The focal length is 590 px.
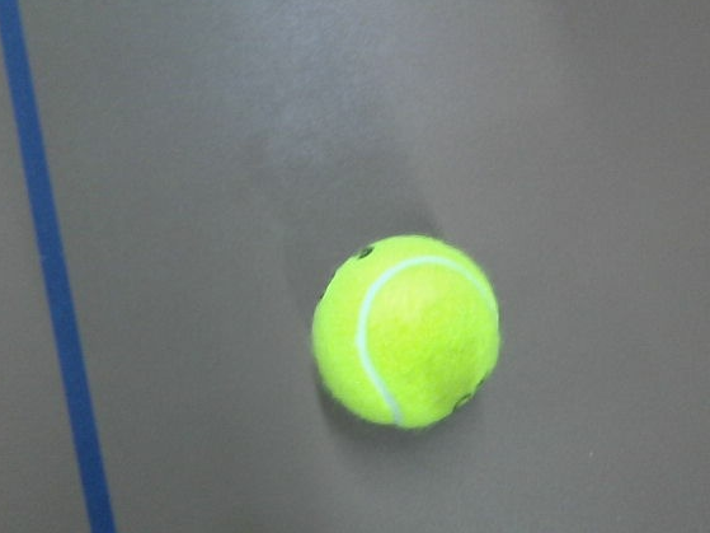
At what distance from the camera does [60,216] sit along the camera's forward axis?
0.247 meters

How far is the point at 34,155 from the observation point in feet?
0.813

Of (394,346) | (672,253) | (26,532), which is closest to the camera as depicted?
(394,346)

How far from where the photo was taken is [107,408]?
0.242 metres

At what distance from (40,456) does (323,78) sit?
198mm

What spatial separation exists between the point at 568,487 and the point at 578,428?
1.01 inches

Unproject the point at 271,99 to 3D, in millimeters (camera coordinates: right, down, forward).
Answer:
(-36, -72, 255)

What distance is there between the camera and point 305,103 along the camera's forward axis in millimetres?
256

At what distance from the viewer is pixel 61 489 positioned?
0.239 metres

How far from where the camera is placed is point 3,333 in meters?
0.242

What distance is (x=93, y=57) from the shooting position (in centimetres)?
25.2

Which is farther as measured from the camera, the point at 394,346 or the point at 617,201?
the point at 617,201

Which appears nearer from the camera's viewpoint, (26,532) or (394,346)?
(394,346)

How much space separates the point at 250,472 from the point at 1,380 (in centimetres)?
10.9

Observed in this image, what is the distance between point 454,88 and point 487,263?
79mm

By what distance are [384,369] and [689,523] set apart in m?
0.167

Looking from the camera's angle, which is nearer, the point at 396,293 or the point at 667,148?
the point at 396,293

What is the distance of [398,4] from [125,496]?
241 mm

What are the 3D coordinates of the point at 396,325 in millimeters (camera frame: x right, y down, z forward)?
(14, 19, 190)

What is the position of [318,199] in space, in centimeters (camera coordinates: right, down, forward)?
(-1.6, -2.9, 25.3)

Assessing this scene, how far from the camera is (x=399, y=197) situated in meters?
0.255

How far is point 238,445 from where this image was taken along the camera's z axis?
24.4 cm

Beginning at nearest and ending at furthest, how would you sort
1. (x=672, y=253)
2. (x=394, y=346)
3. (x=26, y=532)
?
(x=394, y=346), (x=26, y=532), (x=672, y=253)
